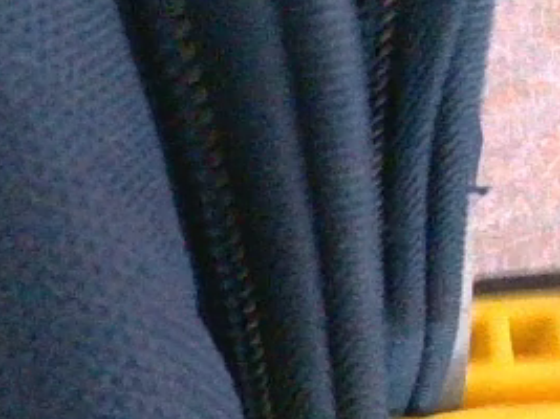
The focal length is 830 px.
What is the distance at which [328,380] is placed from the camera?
88 mm

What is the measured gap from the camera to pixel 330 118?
0.267 feet

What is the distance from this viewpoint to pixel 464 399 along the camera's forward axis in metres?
0.142

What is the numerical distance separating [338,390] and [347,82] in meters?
0.033

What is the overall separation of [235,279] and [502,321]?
0.081 metres

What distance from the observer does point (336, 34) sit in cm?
7.9

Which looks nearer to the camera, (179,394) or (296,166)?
(179,394)

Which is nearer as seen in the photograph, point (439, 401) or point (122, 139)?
point (122, 139)

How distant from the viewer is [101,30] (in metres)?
0.065

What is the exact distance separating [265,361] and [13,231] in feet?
0.129

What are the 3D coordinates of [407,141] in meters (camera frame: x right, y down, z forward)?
(0.014, -0.007, 0.095)

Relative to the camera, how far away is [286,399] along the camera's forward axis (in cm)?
8.8

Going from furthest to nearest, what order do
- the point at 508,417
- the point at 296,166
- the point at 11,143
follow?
the point at 508,417 → the point at 296,166 → the point at 11,143

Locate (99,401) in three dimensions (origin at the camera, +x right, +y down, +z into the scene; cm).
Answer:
(-1.3, 1.3, 5.6)

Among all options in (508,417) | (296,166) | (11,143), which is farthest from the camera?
(508,417)

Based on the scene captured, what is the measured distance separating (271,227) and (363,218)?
10 mm

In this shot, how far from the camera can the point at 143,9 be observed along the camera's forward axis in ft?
0.245

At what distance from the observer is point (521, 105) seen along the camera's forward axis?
625 millimetres

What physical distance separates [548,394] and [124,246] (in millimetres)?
103

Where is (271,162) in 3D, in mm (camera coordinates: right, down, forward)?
(-1, -4, 81)

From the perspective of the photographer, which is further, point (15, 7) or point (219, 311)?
point (219, 311)

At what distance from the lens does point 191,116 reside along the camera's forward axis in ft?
0.258

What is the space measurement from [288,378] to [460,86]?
38 millimetres
